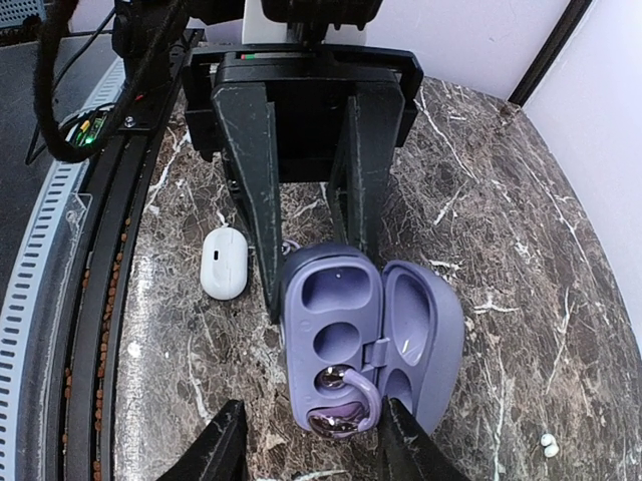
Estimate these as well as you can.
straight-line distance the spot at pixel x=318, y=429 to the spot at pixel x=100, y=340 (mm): 230
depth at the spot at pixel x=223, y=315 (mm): 277
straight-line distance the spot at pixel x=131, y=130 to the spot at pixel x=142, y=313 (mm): 224
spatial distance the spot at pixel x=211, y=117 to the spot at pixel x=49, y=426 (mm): 261
